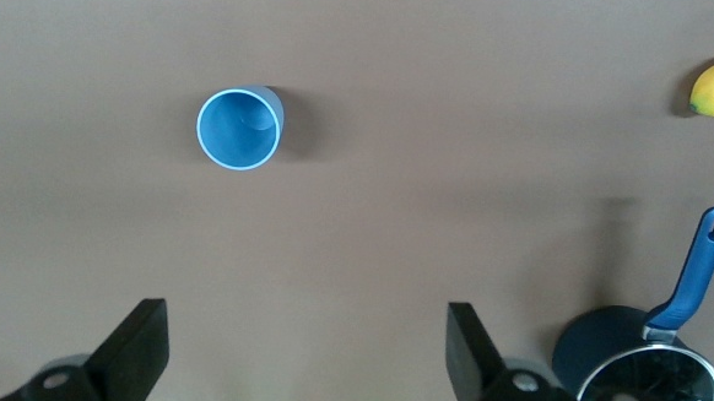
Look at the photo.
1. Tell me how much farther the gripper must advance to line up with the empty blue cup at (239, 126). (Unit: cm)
37.9
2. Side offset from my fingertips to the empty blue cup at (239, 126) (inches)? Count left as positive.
+4.0
